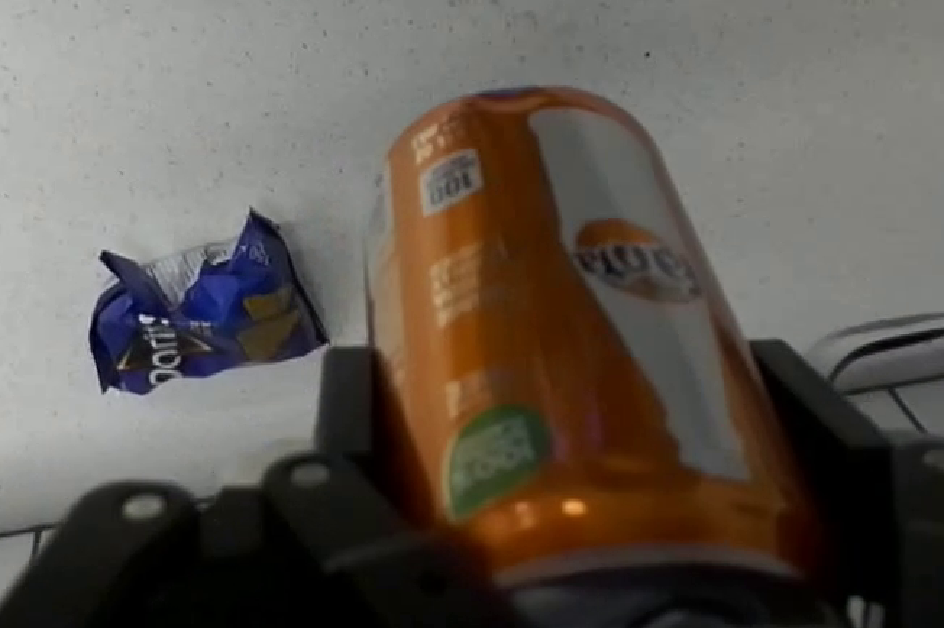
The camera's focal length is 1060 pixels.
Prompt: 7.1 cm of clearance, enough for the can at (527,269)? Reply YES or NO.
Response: YES

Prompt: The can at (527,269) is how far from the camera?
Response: 14.4 cm

